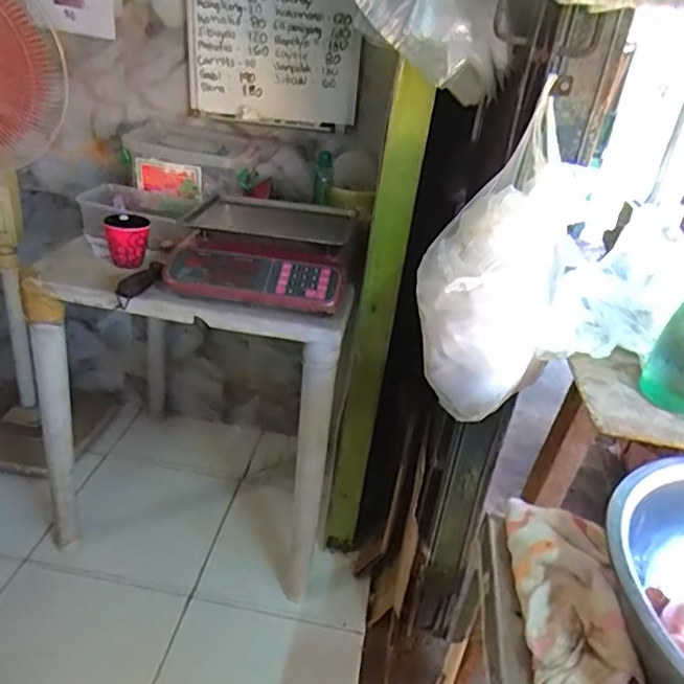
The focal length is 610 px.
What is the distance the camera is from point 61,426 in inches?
48.78

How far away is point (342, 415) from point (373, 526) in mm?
343

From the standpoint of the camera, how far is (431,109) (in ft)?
3.32

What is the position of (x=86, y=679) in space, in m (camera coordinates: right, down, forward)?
(-0.515, 0.680, 1.227)

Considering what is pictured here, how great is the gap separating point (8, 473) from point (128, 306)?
0.82 m

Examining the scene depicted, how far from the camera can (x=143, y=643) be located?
1.27 meters

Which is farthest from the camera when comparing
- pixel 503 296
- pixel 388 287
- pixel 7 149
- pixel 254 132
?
pixel 254 132

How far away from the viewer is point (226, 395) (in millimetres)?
1792

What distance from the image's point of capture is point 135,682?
122.4cm

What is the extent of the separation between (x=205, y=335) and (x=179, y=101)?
0.61m

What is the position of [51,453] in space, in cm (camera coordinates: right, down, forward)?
(-60.6, 23.2, 127.0)

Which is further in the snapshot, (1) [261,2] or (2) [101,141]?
(2) [101,141]

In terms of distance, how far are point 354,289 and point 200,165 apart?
467 millimetres

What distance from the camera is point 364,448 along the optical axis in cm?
136.4

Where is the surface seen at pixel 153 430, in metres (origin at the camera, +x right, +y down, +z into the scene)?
(-0.545, 0.255, 1.757)

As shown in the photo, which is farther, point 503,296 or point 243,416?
point 243,416

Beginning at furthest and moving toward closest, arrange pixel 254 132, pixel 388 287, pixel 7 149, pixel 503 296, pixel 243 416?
pixel 243 416, pixel 254 132, pixel 7 149, pixel 388 287, pixel 503 296

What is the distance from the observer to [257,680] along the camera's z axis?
1221 mm

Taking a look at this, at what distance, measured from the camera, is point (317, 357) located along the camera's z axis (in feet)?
3.51

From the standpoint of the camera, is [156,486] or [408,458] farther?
[156,486]

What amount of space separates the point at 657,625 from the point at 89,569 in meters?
1.22

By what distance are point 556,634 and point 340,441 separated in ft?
2.66

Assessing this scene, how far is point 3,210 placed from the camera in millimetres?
1345
